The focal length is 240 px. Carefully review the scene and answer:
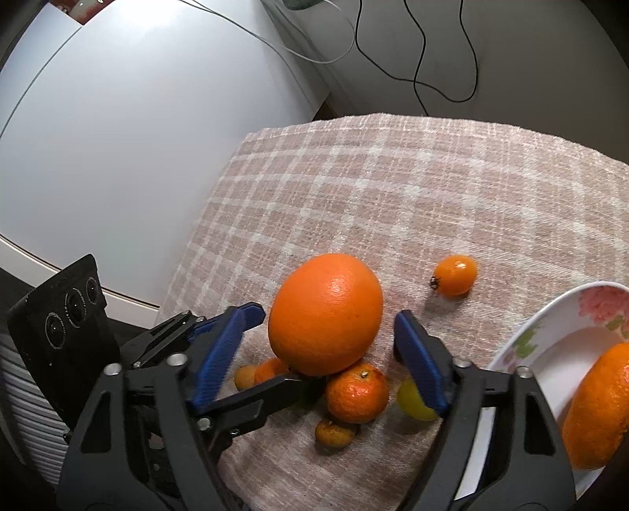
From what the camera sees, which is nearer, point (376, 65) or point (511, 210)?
point (511, 210)

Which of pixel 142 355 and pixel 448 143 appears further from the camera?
pixel 448 143

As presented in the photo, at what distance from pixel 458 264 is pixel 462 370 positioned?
0.257 ft

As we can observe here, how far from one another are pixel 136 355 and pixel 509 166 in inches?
12.68

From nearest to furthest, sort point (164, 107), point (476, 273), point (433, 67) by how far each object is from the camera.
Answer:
point (476, 273) < point (164, 107) < point (433, 67)

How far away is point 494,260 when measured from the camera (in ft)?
0.429

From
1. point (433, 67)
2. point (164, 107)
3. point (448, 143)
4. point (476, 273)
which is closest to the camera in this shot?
point (476, 273)

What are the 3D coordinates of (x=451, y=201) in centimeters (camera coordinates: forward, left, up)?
(16.2, -10.3, 3.6)

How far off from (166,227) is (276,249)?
0.227 m

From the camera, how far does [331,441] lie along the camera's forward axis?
0.379ft

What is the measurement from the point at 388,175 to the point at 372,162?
0.024 meters

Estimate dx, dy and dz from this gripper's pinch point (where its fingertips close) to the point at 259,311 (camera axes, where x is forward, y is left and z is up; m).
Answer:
(0.037, 0.042, -0.009)

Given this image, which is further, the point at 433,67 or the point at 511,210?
the point at 433,67

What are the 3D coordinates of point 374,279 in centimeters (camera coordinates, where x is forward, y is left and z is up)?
(13.3, -3.3, -1.7)

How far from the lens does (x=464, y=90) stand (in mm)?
352

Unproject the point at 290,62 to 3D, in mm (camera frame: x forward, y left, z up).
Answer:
(426, 57, 417)

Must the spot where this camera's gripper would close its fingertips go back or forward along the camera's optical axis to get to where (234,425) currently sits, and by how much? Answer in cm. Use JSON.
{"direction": "back", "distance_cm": 5.3}

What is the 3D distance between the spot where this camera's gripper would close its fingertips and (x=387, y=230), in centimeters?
9.2

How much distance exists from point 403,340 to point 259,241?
0.188m

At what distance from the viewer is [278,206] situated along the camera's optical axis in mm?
258

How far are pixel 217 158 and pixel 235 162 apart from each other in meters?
0.051

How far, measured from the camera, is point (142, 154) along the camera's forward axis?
274mm

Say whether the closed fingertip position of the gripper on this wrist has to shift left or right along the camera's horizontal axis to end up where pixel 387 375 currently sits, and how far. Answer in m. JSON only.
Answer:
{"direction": "right", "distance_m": 0.046}

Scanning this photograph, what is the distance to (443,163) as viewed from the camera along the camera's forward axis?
17.6 cm

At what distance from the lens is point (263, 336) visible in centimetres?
20.2

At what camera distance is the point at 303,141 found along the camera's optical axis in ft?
0.922

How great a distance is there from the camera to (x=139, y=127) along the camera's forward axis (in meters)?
0.255
